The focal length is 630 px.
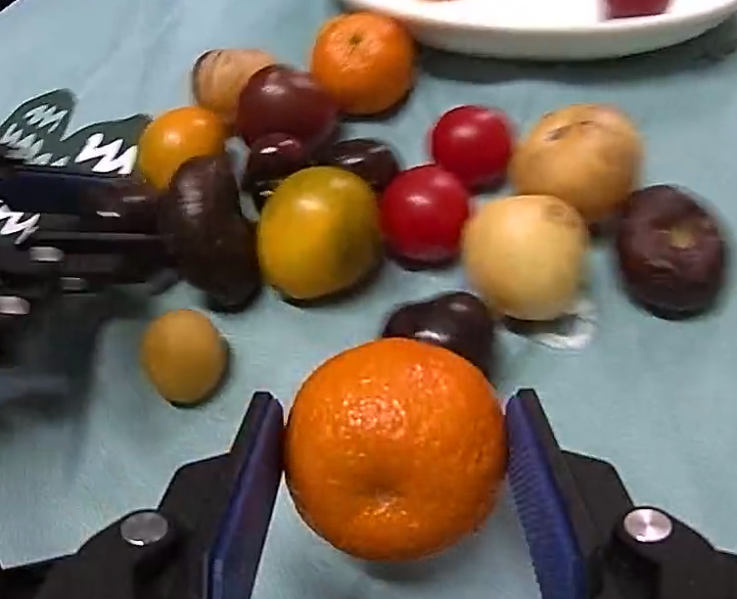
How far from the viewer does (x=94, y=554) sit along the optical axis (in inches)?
2.81

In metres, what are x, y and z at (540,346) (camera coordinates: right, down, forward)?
(0.051, 0.014, 0.182)

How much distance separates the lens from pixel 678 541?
0.235ft

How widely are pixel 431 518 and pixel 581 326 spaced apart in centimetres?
9.6

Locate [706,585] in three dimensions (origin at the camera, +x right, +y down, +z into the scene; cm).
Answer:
(4.0, 3.6, 6.3)

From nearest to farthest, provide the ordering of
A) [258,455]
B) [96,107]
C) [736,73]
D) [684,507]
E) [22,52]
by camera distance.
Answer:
[258,455] → [684,507] → [736,73] → [96,107] → [22,52]

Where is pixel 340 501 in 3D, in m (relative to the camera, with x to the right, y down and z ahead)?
(-0.005, 0.037, 0.111)

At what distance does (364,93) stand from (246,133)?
0.168 ft

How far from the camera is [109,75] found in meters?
0.32

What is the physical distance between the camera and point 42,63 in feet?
1.16

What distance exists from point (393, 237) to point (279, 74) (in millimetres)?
87

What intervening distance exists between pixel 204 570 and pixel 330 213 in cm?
12.6

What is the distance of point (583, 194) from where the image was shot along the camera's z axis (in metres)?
0.19

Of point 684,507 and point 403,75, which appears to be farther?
point 403,75

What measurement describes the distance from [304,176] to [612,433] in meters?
0.12

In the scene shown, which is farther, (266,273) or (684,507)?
(266,273)

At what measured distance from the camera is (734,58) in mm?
251

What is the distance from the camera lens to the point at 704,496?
0.14 meters

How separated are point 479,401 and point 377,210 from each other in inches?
3.59

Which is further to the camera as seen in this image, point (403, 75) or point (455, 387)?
point (403, 75)

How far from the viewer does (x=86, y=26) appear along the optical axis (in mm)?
374

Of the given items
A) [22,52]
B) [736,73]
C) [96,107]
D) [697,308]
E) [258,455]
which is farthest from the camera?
[22,52]

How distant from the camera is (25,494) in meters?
0.17
